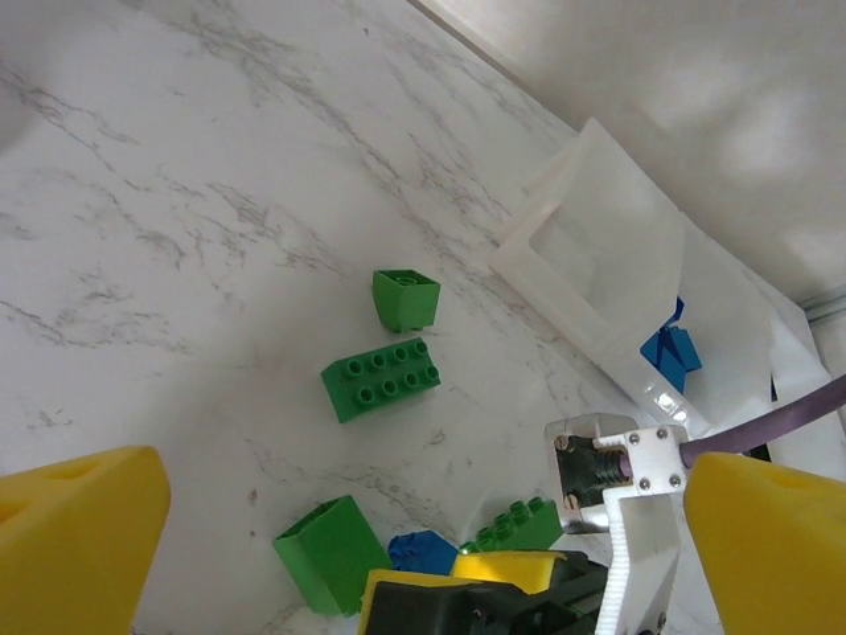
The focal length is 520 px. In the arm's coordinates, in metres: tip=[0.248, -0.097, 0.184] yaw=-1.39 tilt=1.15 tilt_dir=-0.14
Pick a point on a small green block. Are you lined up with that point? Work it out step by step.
Small green block: pixel (331, 549)
Going straight down, the gripper lands at: (193, 550)
Gap right in the picture ~ 0.050 m
Gap up in the picture ~ 0.002 m
Picture right, in the arm's axes = (cos(yaw), sin(yaw)) = (cos(-1.39), sin(-1.39)) = (0.180, -0.984)
Picture up, in the arm's axes = (-sin(yaw), cos(yaw)) = (0.984, 0.180)
Move = gap right * picture right + gap up * picture up = 0.050 * (0.180, -0.984) + 0.002 * (0.984, 0.180) = (0.011, -0.049) m
Goal = tip + move = (0.248, -0.097) + (0.011, -0.049) = (0.259, -0.146) m
Length of the move = sqrt(0.011**2 + (-0.049)**2) = 0.050 m
Lined up (within 0.02 m)? 0.050 >= 0.02, so no
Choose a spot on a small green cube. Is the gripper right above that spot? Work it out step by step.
Small green cube: pixel (406, 294)
Going straight down, the gripper lands at: (193, 550)
Gap right in the picture ~ 0.084 m
Gap up in the picture ~ 0.147 m
Picture right, in the arm's axes = (cos(yaw), sin(yaw)) = (cos(-1.39), sin(-1.39)) = (0.180, -0.984)
Picture up, in the arm's axes = (-sin(yaw), cos(yaw)) = (0.984, 0.180)
Move = gap right * picture right + gap up * picture up = 0.084 * (0.180, -0.984) + 0.147 * (0.984, 0.180) = (0.160, -0.056) m
Goal = tip + move = (0.248, -0.097) + (0.160, -0.056) = (0.408, -0.153) m
Length of the move = sqrt(0.160**2 + (-0.056)**2) = 0.170 m
Lined up (within 0.02 m)? 0.170 >= 0.02, so no
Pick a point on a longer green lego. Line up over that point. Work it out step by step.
Longer green lego: pixel (530, 525)
Going straight down, the gripper lands at: (193, 550)
Gap right in the picture ~ 0.172 m
Gap up in the picture ~ 0.023 m
Picture right, in the arm's axes = (cos(yaw), sin(yaw)) = (cos(-1.39), sin(-1.39)) = (0.180, -0.984)
Picture up, in the arm's axes = (-sin(yaw), cos(yaw)) = (0.984, 0.180)
Move = gap right * picture right + gap up * picture up = 0.172 * (0.180, -0.984) + 0.023 * (0.984, 0.180) = (0.054, -0.165) m
Goal = tip + move = (0.248, -0.097) + (0.054, -0.165) = (0.302, -0.262) m
Length of the move = sqrt(0.054**2 + (-0.165)**2) = 0.174 m
Already lined up (within 0.02 m)? 0.174 >= 0.02, so no
